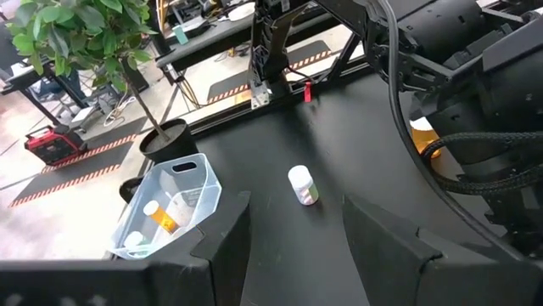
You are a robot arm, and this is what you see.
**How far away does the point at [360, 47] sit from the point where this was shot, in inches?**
The depth is 29.2 in.

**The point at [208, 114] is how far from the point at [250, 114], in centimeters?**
Looks like 18.4 cm.

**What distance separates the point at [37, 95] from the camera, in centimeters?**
Estimated at 361.8 cm.

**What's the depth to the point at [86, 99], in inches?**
154.2 in, roughly.

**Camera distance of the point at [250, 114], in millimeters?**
730 mm.

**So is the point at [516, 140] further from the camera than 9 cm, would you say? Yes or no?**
yes

